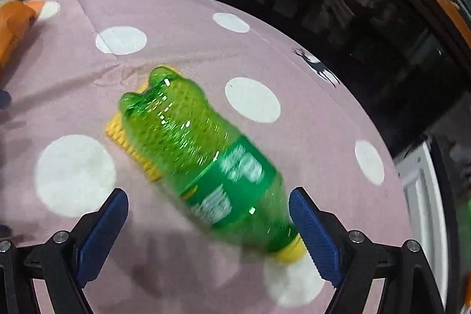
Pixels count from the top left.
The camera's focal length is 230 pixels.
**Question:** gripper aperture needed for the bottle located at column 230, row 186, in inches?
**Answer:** approx. 2.1 in

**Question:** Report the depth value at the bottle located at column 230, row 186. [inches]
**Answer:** approx. 4.7 in

